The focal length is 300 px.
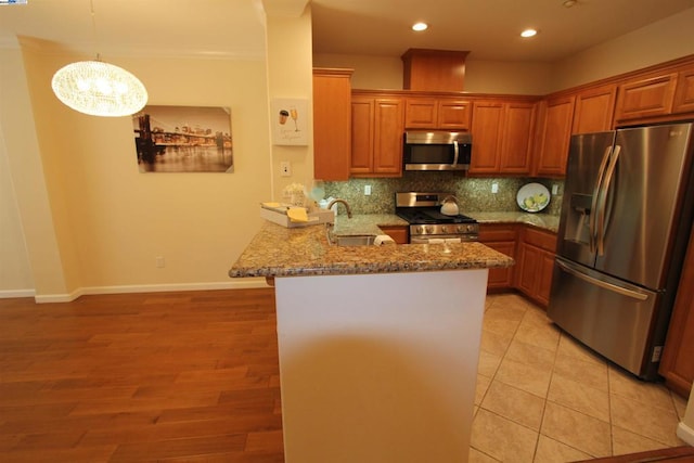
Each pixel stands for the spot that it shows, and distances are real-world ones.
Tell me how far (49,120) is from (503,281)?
5.22 metres

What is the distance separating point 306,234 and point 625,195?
2.24 metres

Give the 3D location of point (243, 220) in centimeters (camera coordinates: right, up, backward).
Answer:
(-123, 13, -360)

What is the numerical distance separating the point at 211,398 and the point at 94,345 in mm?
1386

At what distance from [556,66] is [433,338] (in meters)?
4.01

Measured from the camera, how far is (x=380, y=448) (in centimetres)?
132

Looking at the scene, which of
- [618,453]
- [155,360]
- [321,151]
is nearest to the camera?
[618,453]

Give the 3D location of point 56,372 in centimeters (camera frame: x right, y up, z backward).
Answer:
(-214, -104, -225)

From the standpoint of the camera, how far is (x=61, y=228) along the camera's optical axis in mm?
3299

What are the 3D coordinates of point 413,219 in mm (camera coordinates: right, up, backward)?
(705, 126, -3211)

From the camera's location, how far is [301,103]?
2445mm

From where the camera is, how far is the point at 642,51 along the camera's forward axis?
8.84 feet

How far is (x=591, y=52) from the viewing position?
316 cm

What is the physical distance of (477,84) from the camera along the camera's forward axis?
11.8ft

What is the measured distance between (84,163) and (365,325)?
3.77 m

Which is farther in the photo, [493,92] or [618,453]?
[493,92]

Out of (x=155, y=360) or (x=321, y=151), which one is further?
(x=321, y=151)

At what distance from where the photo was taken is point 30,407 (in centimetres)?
193

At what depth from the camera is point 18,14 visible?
239 centimetres

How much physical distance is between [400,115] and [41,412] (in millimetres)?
3650

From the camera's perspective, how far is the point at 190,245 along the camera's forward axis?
359cm

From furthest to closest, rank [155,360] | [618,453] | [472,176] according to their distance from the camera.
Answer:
[472,176] → [155,360] → [618,453]
